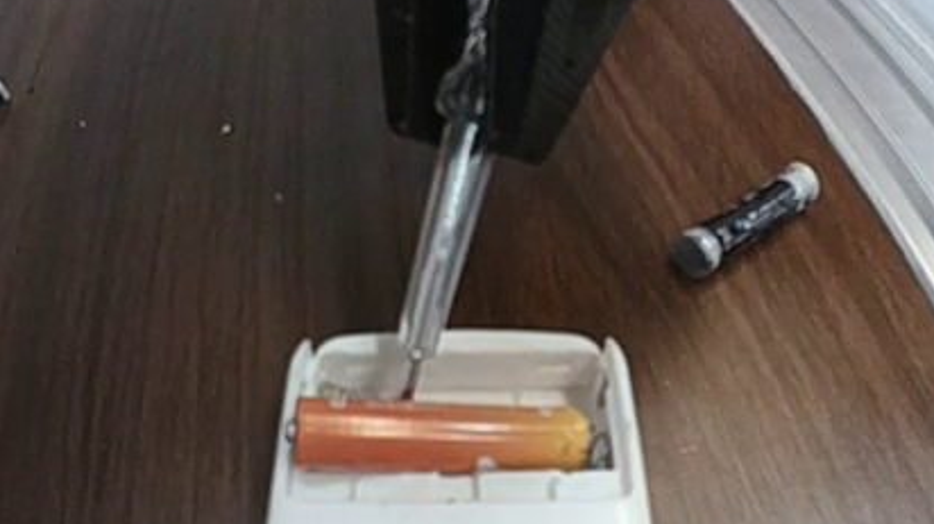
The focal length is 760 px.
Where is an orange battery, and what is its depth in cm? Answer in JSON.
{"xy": [445, 436], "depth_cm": 10.7}
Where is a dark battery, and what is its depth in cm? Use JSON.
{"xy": [746, 218], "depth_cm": 14.9}
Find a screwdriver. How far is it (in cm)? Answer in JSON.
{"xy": [445, 248], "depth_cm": 11.1}
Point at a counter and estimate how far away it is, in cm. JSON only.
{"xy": [48, 463], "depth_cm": 12.4}
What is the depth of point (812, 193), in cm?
15.7
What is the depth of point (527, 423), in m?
0.110
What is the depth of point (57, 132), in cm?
17.8
